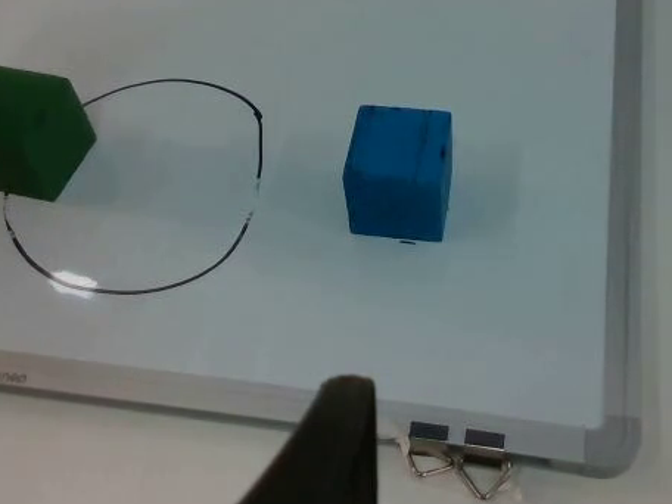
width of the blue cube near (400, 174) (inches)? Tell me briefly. My estimate is 2.1in.
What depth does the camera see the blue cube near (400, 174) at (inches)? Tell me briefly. About 17.1in from the camera.
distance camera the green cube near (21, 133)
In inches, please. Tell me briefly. Somewhere near 18.1in.
